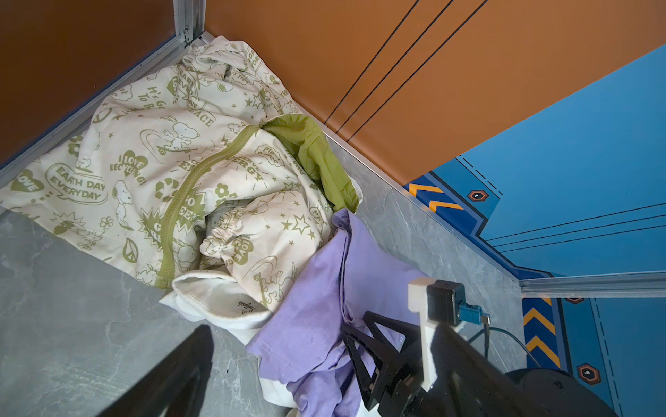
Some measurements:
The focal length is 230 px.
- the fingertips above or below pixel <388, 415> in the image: above
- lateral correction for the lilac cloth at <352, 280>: right
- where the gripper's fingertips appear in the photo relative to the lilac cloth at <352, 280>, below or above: below
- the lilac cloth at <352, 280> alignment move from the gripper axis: right: 0.04 m / down: 0.16 m
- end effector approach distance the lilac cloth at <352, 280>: 0.20 m
